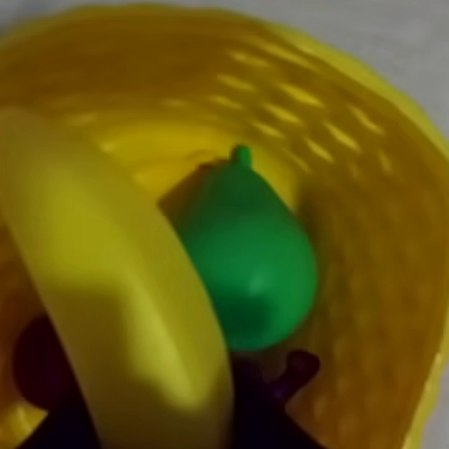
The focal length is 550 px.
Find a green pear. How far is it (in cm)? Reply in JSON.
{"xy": [247, 256], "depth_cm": 19.7}
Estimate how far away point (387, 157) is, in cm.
17.2
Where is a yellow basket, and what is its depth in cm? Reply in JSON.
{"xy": [383, 130], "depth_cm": 16.7}
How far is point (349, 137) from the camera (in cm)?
18.2
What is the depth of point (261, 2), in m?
0.26
